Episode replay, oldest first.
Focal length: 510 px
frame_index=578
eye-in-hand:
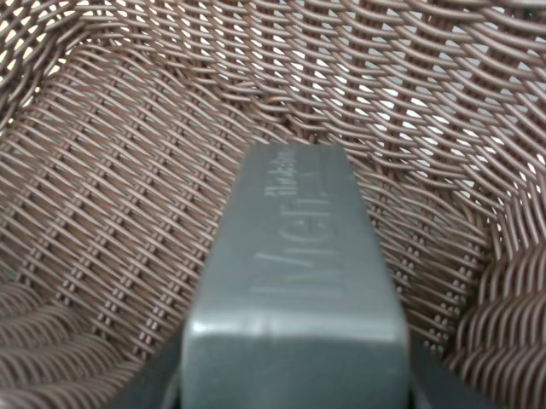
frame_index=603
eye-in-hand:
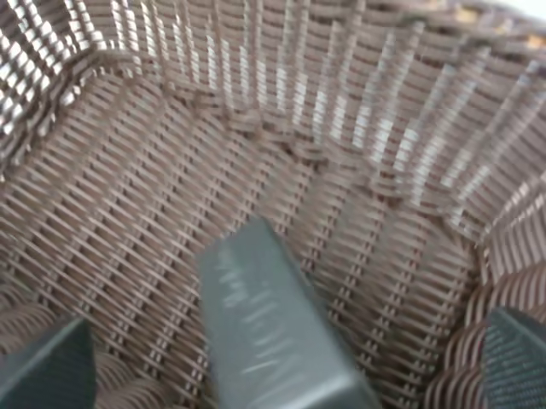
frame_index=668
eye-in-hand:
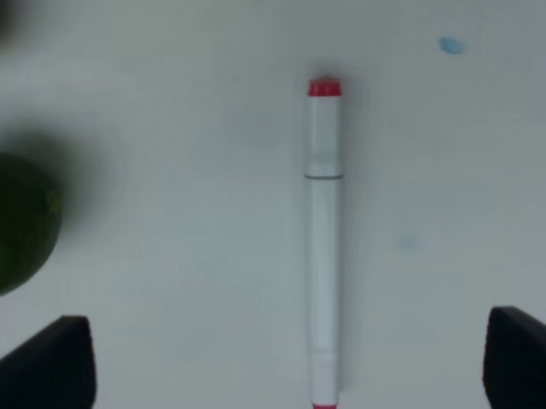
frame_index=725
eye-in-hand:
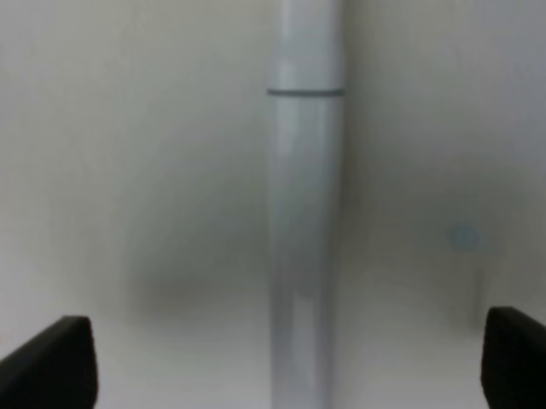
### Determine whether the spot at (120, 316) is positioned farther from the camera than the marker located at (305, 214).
yep

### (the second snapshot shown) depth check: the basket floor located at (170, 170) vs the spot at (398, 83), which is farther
the basket floor located at (170, 170)

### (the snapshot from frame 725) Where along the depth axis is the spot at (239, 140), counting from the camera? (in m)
0.121 metres

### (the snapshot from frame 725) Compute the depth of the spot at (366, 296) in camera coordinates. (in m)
0.132 metres

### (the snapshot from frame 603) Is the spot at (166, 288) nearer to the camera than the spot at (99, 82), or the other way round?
the spot at (166, 288)

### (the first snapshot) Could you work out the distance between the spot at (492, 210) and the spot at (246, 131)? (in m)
0.119 metres

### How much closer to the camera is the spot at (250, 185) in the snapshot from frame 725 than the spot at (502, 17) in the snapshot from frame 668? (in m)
0.070 metres

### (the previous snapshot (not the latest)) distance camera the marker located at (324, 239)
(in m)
0.214 metres

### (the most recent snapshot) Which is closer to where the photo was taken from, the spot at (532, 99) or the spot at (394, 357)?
the spot at (532, 99)

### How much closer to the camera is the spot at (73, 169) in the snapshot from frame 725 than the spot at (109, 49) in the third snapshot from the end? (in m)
0.159 metres

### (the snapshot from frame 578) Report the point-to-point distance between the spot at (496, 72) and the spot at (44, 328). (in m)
0.190 metres

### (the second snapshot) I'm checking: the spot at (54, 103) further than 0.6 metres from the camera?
nope

